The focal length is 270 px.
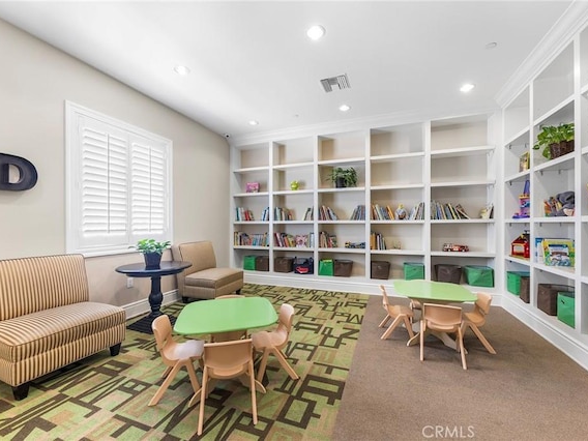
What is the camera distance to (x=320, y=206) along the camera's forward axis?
16.5ft

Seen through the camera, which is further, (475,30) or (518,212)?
(518,212)

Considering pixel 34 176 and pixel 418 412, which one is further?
pixel 34 176

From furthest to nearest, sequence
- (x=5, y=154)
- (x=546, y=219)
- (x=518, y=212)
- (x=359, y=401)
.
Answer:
(x=518, y=212), (x=546, y=219), (x=5, y=154), (x=359, y=401)

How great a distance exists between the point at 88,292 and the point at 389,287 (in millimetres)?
4123

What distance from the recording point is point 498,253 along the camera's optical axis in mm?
3981

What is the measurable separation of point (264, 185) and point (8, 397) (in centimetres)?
447

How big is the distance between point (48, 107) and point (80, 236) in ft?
4.42

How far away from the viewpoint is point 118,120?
3.39 metres

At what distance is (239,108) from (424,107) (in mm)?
2825

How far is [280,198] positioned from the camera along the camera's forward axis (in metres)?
5.54

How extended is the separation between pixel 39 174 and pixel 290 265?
12.3 ft

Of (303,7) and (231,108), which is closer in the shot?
(303,7)

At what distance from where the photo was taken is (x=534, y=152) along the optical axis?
312 centimetres

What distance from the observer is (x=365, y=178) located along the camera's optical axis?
15.4ft

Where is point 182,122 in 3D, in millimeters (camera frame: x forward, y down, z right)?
(4433, -1599, -1816)

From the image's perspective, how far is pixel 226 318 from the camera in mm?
2055

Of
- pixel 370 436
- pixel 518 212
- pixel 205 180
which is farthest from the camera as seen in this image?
pixel 205 180

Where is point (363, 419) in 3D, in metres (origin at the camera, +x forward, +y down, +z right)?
(1.75, 1.29, 0.45)

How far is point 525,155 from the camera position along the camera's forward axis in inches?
134

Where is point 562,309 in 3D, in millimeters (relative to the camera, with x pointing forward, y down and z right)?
(2659, 872, 2649)

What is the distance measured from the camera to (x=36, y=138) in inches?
104

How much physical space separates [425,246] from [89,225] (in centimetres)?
462
